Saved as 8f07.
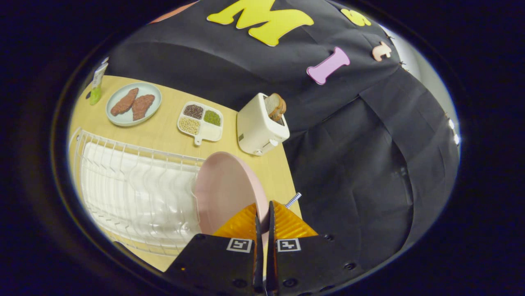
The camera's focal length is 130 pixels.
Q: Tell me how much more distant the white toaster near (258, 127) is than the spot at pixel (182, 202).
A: 15.3 cm.
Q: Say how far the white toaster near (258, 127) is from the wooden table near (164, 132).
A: 30.0 cm.
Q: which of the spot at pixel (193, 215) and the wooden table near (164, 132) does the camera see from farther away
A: The wooden table near (164, 132).
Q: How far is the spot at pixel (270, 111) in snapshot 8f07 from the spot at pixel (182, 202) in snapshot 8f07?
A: 40.1 cm.
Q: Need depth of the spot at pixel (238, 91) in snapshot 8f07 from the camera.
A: 54.1 cm.
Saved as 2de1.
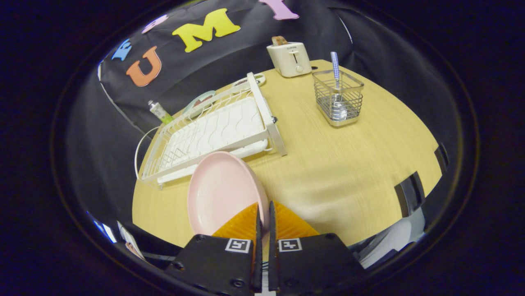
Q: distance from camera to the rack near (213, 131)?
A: 35.0 cm.
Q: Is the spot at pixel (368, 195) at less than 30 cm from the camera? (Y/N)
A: Y.
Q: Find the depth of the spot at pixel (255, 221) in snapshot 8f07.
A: 10.2 cm.
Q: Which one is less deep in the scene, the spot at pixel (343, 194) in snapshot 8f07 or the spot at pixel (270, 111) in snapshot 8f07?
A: The spot at pixel (270, 111) in snapshot 8f07.
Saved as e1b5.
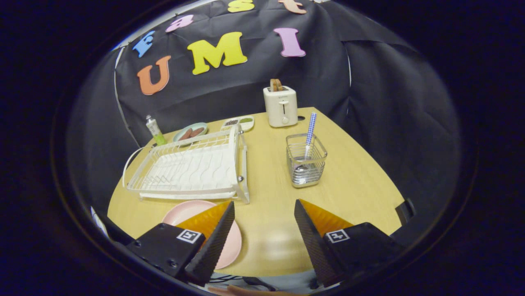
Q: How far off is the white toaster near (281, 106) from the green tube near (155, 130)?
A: 62.7 cm.
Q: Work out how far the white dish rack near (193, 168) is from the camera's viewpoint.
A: 37.1 cm.
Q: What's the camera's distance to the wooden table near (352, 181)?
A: 26.6 cm.
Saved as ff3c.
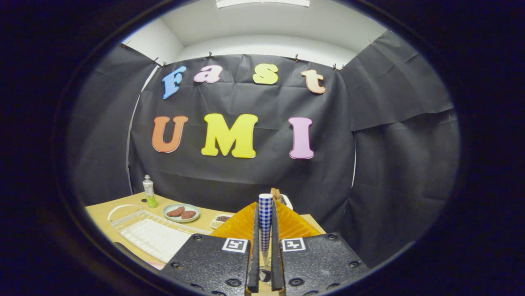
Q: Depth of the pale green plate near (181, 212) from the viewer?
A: 49.5 cm.
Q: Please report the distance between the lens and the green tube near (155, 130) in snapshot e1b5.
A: 48.5 cm.
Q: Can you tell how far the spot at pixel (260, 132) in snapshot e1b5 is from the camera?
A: 54.5 cm.
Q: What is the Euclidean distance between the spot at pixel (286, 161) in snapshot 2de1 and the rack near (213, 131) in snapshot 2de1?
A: 23.8 cm.
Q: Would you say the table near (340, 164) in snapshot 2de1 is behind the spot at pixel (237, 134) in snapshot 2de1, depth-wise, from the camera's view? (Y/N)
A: N.
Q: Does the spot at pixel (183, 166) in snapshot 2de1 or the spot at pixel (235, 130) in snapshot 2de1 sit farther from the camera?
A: The spot at pixel (235, 130) in snapshot 2de1.
